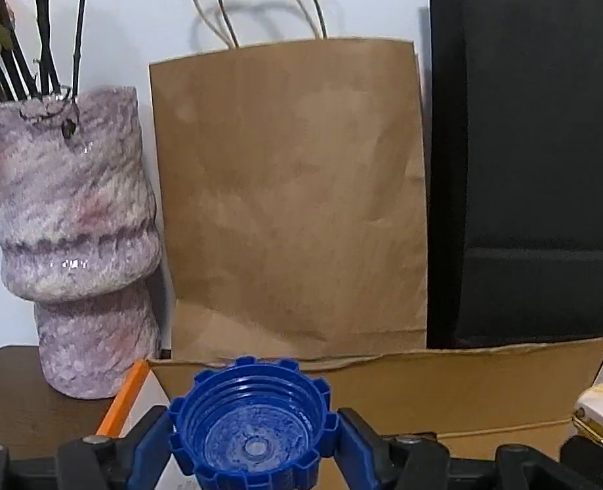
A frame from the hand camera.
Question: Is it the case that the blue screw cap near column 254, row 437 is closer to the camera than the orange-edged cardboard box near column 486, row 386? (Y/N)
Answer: Y

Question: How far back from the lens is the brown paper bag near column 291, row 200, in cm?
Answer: Its depth is about 35.1cm.

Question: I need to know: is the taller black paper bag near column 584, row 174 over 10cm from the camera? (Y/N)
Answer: Y

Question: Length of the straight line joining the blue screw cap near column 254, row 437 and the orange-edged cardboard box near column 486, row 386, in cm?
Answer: Looks like 21.2cm.

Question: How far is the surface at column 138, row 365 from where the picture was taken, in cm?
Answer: Maybe 27.6cm.

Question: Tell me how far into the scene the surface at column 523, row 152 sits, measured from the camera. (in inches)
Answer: It's roughly 11.4in from the lens.

